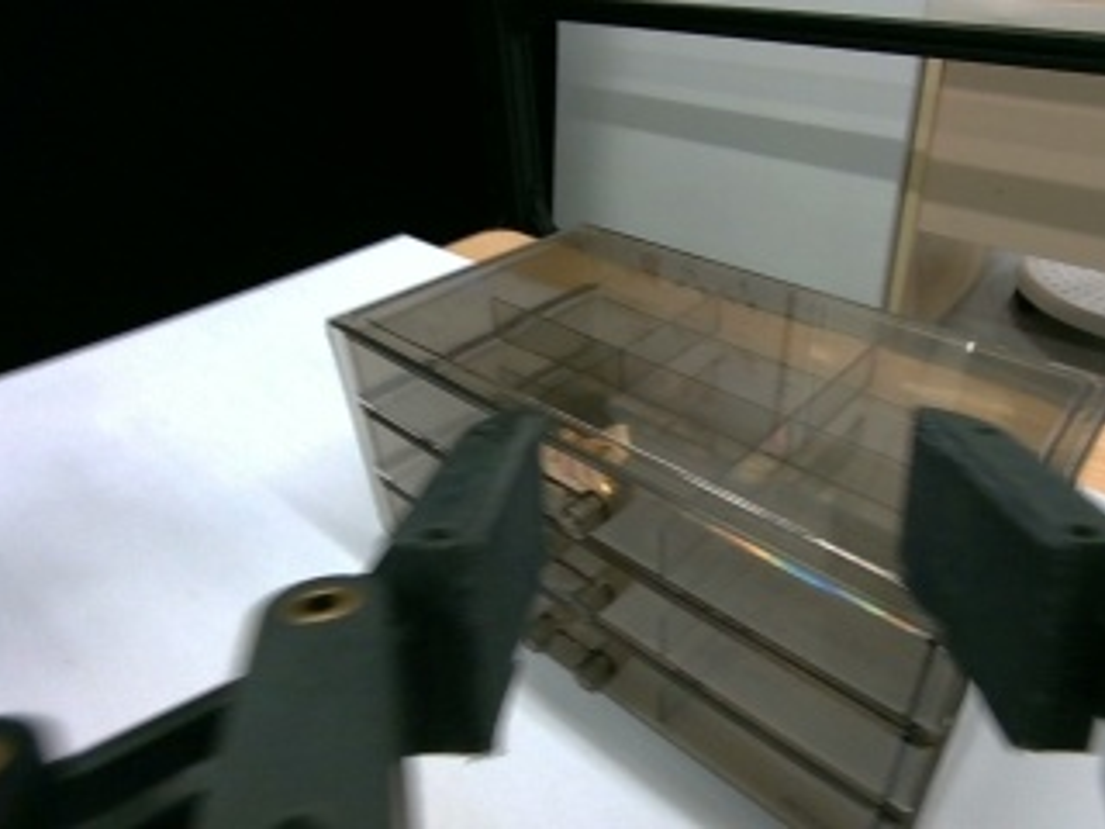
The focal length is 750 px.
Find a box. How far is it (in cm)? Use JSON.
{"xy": [730, 388], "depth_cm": 31.5}
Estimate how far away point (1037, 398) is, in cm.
24.0
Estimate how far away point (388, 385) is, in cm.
26.7
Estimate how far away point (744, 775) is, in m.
0.223
